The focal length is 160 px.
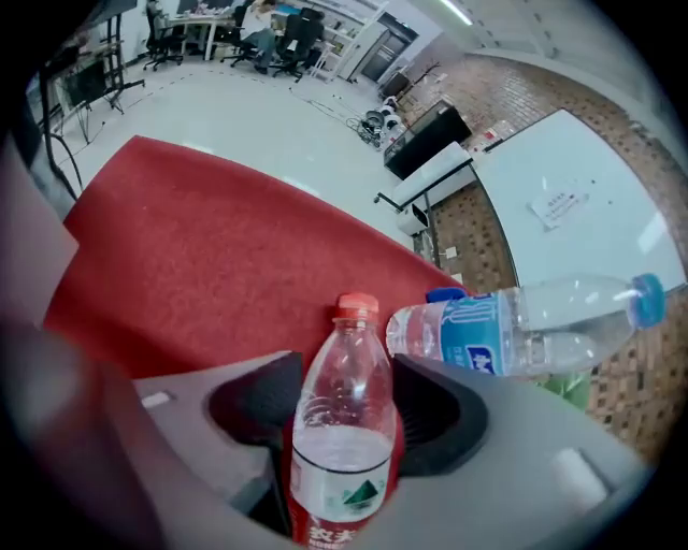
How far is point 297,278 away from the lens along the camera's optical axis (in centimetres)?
12.0

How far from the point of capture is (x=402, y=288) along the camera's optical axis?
180mm

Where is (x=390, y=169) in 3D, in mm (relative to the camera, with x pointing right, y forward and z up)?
(616, 1926, 1398)

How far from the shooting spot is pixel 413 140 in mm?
1478

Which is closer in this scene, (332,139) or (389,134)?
(332,139)

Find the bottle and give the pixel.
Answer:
(342,420)

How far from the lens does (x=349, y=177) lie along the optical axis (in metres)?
1.49

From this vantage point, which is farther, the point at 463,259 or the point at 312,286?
the point at 463,259

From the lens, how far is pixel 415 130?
1.45 meters

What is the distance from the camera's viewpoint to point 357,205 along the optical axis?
1.43 metres

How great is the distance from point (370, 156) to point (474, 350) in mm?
2298

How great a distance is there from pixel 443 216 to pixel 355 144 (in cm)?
137.5

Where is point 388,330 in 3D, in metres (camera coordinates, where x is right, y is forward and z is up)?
(0.043, 0.153, -0.057)

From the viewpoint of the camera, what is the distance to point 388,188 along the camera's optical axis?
5.780 ft

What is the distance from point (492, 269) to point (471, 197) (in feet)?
2.34

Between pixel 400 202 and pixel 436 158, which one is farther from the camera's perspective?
pixel 400 202

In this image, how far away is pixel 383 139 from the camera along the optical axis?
189.1 centimetres

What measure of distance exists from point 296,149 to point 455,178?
1471mm
